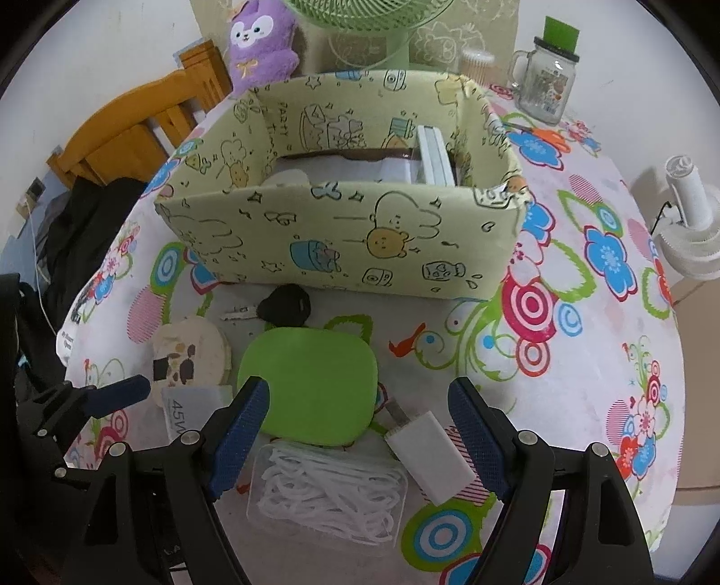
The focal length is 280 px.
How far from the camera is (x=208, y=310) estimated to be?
20.4 cm

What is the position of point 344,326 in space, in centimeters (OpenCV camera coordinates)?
(-0.9, 1.2, 18.8)

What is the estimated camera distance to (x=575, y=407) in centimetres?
14.7

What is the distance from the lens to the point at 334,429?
0.510 ft

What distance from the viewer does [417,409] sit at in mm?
162

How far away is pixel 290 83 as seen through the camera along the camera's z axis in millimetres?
174

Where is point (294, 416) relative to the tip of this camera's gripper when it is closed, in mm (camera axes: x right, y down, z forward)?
(-41, 31, 31)

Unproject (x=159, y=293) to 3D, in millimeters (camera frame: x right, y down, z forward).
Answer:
(-193, -14, 218)

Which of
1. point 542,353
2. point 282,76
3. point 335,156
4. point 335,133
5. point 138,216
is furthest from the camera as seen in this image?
point 282,76

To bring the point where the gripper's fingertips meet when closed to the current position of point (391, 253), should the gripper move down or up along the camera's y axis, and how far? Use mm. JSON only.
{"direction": "up", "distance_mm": 64}

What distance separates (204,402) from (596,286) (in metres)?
0.319

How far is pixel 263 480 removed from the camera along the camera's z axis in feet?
0.496

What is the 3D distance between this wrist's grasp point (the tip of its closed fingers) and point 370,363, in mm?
41

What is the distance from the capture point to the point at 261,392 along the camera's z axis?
0.355 ft

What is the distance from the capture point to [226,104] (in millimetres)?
383

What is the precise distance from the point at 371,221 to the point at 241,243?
0.259ft

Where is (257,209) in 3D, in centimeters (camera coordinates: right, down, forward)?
(-4.7, -4.6, 11.7)

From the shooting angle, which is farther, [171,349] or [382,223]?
[171,349]

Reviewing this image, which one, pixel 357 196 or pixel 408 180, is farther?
pixel 408 180

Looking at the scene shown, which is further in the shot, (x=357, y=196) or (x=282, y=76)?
(x=282, y=76)

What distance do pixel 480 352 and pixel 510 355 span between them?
0.023 meters

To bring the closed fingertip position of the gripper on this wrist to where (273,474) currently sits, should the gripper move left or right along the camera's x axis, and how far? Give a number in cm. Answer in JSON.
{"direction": "left", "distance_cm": 5.1}

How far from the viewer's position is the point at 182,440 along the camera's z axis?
0.224 ft

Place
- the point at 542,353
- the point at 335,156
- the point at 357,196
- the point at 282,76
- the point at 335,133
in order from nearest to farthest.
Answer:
the point at 357,196, the point at 542,353, the point at 335,133, the point at 335,156, the point at 282,76

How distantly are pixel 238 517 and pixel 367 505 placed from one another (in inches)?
3.80

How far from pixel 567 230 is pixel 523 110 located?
0.865 feet

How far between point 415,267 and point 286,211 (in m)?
0.074
